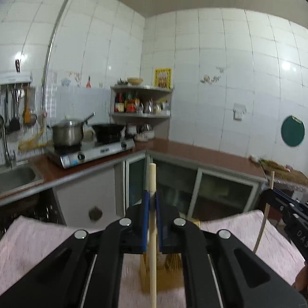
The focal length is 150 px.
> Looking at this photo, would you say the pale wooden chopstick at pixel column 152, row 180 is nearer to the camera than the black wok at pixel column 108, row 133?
yes
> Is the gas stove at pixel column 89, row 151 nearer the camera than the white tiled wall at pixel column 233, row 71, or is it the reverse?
the gas stove
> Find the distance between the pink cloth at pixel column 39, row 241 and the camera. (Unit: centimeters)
28.4 centimeters
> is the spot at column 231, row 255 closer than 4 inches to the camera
yes
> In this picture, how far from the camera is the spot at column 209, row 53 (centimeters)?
132.9 centimeters
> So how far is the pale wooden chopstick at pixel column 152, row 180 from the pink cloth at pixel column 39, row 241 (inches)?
18.2 inches
